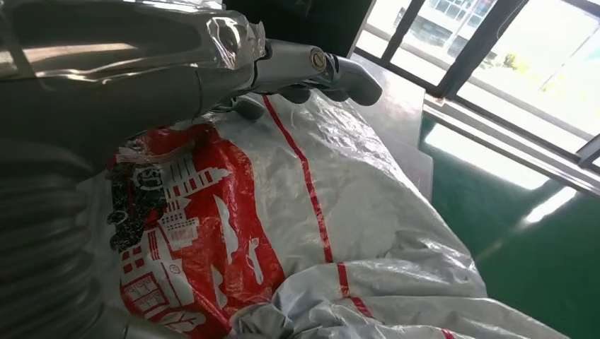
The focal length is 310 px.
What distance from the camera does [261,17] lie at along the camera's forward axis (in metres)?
0.315
